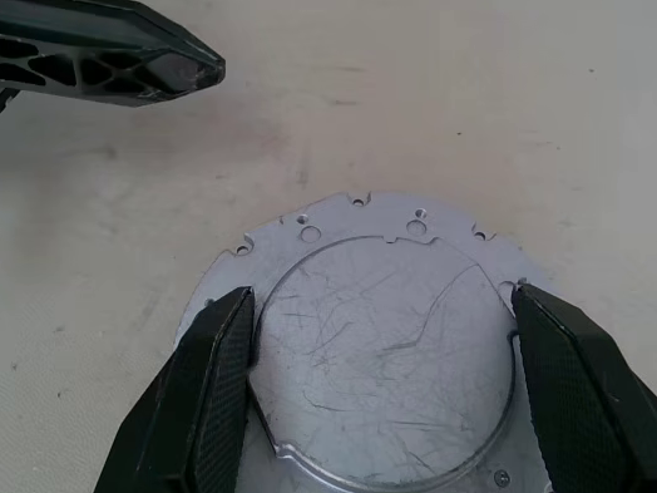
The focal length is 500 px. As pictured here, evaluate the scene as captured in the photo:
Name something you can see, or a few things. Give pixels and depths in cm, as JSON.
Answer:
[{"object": "lid", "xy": [386, 358], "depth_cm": 9.9}]

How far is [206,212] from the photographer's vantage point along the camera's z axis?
0.169 m

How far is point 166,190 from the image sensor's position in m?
0.173

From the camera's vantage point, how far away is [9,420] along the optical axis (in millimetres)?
130

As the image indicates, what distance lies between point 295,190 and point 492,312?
0.090m

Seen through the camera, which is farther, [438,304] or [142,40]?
[142,40]

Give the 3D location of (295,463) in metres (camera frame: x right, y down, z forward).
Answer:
(-0.006, 0.040, 0.092)

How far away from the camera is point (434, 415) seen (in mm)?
94

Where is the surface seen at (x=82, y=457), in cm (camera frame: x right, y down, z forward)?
(-6.2, 5.3, 12.5)

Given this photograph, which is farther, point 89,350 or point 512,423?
point 89,350

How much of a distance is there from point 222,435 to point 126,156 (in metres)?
0.134

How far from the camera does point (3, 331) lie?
0.143 metres

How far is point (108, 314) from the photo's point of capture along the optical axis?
14.7cm

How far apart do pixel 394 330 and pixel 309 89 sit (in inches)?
5.20

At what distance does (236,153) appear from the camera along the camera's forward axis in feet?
0.599

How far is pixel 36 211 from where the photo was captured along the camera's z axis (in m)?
0.167

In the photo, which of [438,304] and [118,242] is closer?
[438,304]

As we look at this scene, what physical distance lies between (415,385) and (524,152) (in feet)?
0.403
